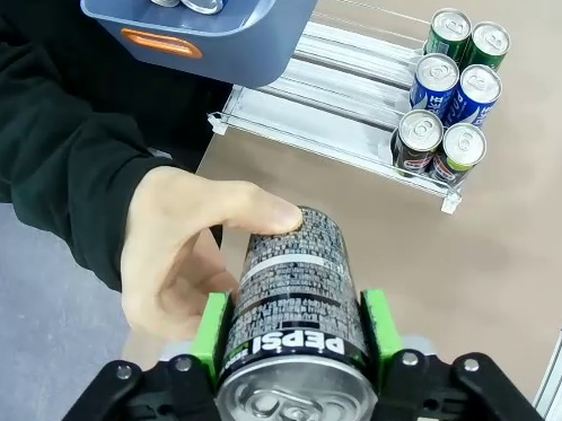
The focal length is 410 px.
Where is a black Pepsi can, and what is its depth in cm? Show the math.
Position in the image: (291, 289)
Edge pixels: (228, 328), (363, 328)
Size in the image = 363 - 228 = 135 px
Actual size ≈ 4.5 cm
Depth = focal length · actual size / size in the image = 410 · 4.5 / 135 = 13.7 cm
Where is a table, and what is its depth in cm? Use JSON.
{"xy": [500, 251], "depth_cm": 51.6}
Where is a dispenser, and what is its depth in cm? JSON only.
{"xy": [325, 93], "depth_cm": 60.7}
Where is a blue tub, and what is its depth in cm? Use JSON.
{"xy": [219, 18], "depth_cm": 36.5}
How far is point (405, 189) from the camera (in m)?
0.558
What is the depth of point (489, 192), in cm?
53.9
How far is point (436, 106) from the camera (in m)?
0.477
